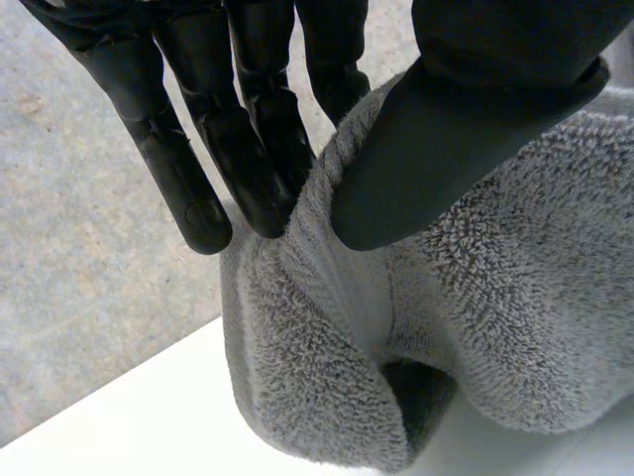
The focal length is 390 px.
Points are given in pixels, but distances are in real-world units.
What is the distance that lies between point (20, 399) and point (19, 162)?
0.348 meters

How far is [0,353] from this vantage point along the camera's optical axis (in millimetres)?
556

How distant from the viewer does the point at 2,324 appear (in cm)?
55.4

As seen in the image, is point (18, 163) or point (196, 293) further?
point (196, 293)

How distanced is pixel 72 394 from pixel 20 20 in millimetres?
546

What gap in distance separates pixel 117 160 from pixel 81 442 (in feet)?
1.331

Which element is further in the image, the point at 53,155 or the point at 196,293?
the point at 196,293

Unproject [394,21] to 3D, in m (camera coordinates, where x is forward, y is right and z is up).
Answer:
(0.782, 0.155, 0.445)

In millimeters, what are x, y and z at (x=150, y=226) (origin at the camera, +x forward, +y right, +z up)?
(625, -270, 24)

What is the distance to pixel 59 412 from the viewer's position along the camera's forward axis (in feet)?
1.945

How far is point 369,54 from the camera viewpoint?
76.2 centimetres

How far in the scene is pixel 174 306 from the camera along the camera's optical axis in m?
0.653

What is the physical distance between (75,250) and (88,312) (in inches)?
3.91

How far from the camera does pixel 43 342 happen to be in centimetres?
57.7

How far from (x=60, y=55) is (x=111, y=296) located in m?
0.361

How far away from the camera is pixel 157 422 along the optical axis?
52.5cm

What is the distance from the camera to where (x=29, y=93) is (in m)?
0.541

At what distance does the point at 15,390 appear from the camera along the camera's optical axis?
1.865 feet

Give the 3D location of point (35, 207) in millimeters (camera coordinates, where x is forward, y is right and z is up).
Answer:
(557, -409, 49)

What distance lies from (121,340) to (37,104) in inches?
14.62
